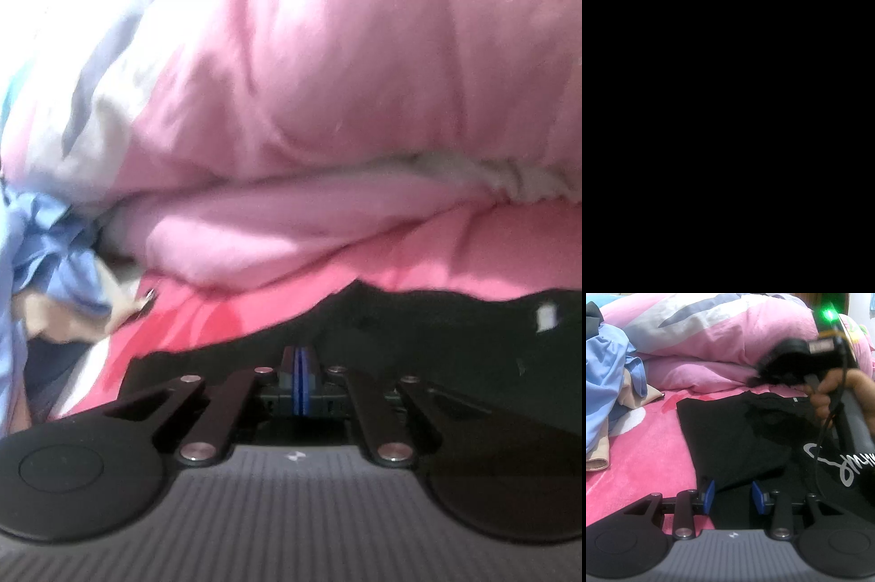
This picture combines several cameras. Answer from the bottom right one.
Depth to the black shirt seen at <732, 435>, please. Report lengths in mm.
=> Approximately 219 mm
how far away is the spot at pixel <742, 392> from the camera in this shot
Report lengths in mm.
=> Approximately 354 mm
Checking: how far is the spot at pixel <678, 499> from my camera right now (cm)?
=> Approximately 9.2 cm
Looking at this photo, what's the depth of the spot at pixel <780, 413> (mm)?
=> Approximately 291 mm
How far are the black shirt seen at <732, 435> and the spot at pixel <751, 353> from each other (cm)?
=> Approximately 22.7 cm
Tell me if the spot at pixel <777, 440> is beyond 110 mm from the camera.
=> Yes
